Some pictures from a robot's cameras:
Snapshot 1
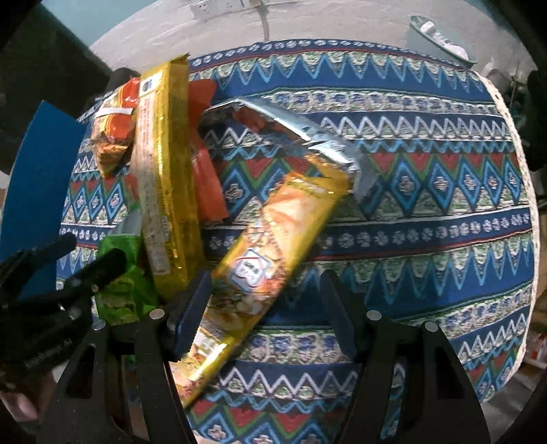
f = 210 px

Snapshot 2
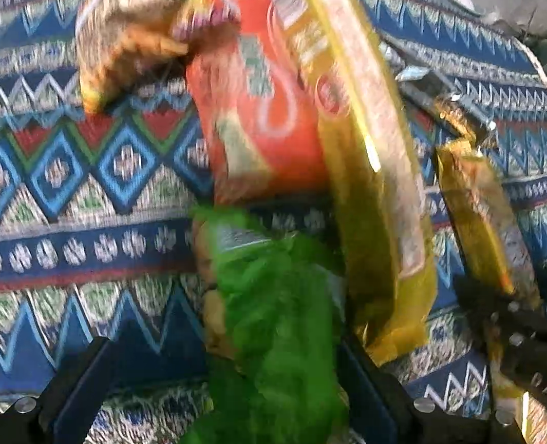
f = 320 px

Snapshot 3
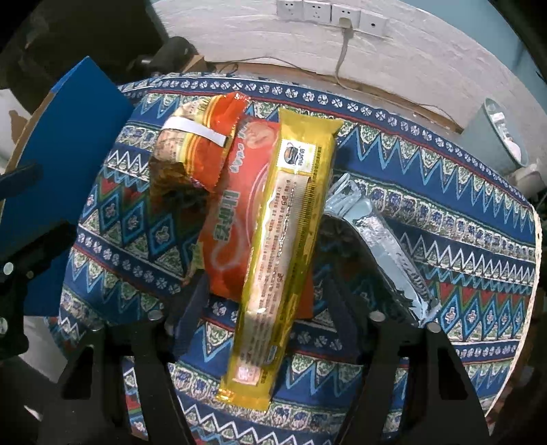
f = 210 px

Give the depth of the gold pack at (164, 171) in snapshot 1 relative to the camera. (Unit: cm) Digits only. 12.4
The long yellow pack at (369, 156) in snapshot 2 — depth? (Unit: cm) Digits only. 12.1
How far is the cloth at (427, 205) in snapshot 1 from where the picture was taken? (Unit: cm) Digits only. 13.3
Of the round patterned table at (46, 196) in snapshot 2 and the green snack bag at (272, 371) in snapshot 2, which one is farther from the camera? round patterned table
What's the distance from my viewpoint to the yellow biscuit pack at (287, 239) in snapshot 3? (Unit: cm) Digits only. 10.6
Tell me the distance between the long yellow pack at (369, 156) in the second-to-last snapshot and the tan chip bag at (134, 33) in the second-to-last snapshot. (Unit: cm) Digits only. 11.2
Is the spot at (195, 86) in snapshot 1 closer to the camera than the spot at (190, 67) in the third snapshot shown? yes
